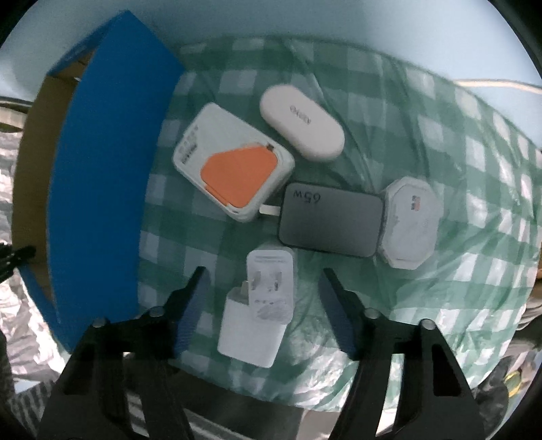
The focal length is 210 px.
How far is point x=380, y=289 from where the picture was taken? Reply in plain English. Maybe 15.9 cm.
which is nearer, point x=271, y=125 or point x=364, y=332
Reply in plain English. Going with point x=364, y=332.
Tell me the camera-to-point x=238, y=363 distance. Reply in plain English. Depth: 18.7 cm.
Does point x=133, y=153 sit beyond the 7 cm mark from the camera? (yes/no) Yes.
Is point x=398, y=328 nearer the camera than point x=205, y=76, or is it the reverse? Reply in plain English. Point x=398, y=328 is nearer.
